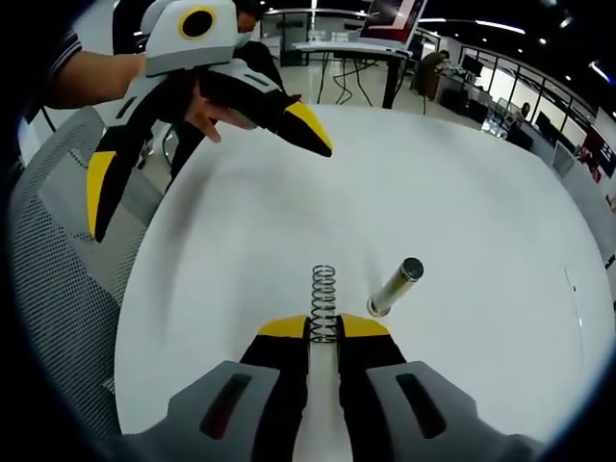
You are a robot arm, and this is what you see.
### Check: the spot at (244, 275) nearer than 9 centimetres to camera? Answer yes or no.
No

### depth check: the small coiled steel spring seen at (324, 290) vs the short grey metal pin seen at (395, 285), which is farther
The small coiled steel spring

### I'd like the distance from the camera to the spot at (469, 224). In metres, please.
0.178 metres

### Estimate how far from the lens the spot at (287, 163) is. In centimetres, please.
23.3 centimetres

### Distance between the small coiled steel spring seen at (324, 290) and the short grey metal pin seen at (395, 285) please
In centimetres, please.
5.7 centimetres

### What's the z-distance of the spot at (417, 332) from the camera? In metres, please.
0.114 metres

